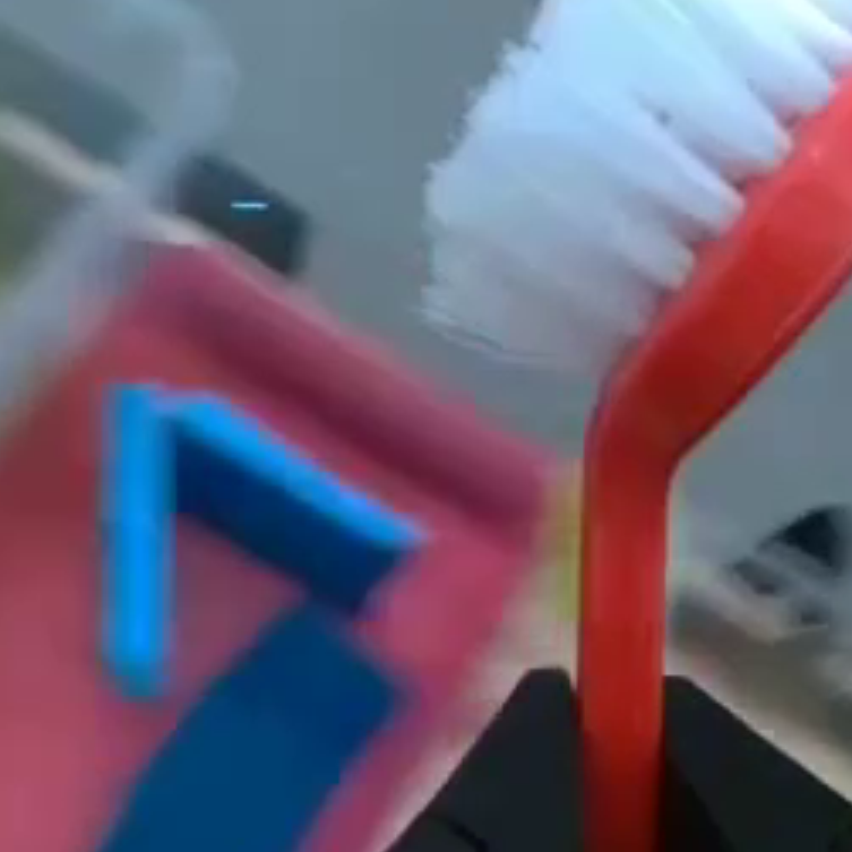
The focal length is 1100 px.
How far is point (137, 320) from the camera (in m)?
0.480
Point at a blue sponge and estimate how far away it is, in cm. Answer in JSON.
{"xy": [266, 745], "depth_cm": 42.4}
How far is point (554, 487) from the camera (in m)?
0.491
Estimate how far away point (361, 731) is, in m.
0.438
